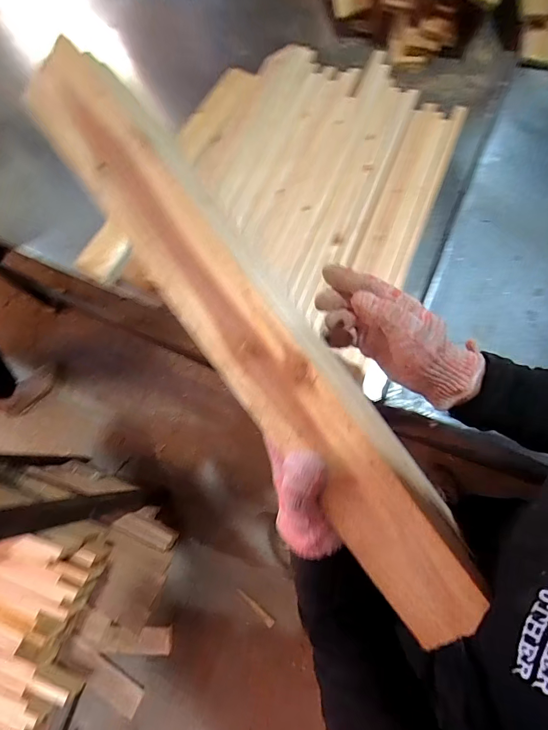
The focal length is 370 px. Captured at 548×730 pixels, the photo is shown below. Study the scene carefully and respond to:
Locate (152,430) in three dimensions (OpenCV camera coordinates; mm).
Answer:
(-410, 221, 1248)

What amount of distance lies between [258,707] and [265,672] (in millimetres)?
92

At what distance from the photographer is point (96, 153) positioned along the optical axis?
0.270 m

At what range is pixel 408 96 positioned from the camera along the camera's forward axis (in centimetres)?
59.7

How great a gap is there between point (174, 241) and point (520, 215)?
0.593m

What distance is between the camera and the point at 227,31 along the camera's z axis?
0.832 m

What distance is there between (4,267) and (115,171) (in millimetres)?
1136

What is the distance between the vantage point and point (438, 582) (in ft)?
0.801

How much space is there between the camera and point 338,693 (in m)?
0.257

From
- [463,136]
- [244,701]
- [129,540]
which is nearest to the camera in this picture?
[463,136]

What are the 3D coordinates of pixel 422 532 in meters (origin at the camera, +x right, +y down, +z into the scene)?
(0.096, 0.109, 0.241)

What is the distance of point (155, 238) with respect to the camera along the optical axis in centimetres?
26.8

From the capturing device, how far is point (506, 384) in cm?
33.5

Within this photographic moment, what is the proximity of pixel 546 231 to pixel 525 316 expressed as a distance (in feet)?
0.507

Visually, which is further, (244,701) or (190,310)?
(244,701)

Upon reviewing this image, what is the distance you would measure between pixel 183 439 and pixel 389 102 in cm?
107.2

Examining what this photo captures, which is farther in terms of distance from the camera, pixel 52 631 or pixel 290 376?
pixel 52 631

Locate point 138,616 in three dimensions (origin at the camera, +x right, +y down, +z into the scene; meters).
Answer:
(-0.350, 0.651, 0.960)

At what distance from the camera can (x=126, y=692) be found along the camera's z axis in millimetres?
963

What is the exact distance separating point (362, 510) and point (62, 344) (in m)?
1.430

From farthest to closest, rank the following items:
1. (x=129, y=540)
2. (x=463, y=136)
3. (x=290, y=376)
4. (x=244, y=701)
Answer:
1. (x=244, y=701)
2. (x=129, y=540)
3. (x=463, y=136)
4. (x=290, y=376)

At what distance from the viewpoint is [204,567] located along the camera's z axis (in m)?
1.138

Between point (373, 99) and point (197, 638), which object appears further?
point (197, 638)
